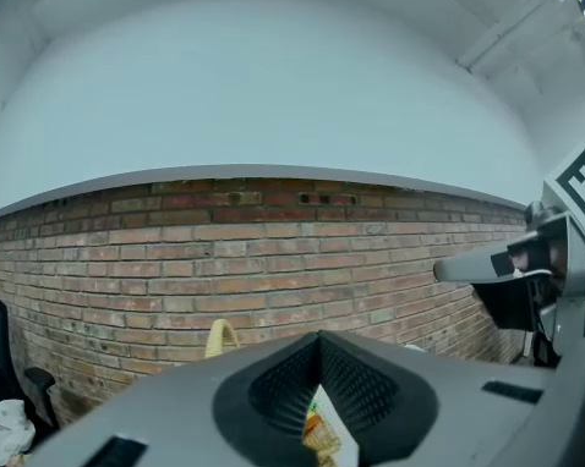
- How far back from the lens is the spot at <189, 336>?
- About 21.4 inches
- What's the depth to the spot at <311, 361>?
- About 3.7 inches
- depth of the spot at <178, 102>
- About 20.3 inches
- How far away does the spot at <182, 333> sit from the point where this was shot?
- About 21.3 inches
